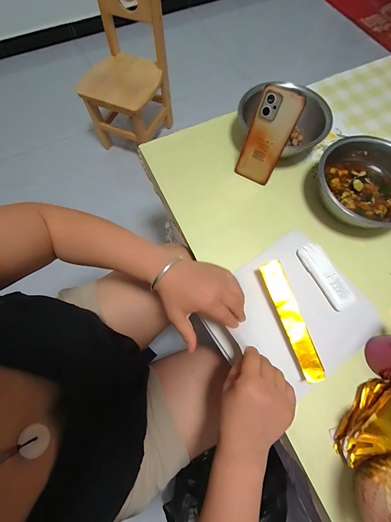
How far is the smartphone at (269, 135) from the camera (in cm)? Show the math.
Opposite edges: (288, 89), (251, 181)
True size across the line of sight ≈ 19.2 cm
Size in pixels = √((288 - 251)² + (181 - 89)²) = 99 px
Focal length ≈ 240 px
Distance from the camera = focal length × true size / size in pixels = 240 × 19.2 / 99 = 46.5 cm
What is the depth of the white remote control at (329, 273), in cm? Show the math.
Opposite edges: (305, 244), (349, 307)
True size across the line of sight ≈ 13.6 cm
Size in pixels = √((349 - 305)² + (307 - 244)²) = 77 px
Distance from the camera = focal length × true size / size in pixels = 240 × 13.6 / 77 = 42.4 cm
